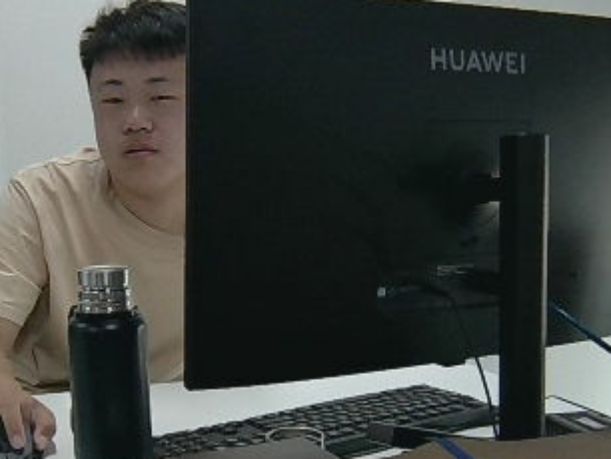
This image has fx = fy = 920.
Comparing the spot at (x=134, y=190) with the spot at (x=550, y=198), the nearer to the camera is the spot at (x=550, y=198).
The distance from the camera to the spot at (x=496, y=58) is eighty-three centimetres.
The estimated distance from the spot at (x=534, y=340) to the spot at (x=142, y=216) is sixty-seven centimetres.
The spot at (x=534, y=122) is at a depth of eighty-seven centimetres.
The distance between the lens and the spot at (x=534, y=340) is seventy-seven centimetres.
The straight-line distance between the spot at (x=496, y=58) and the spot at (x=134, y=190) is fifty-eight centimetres.
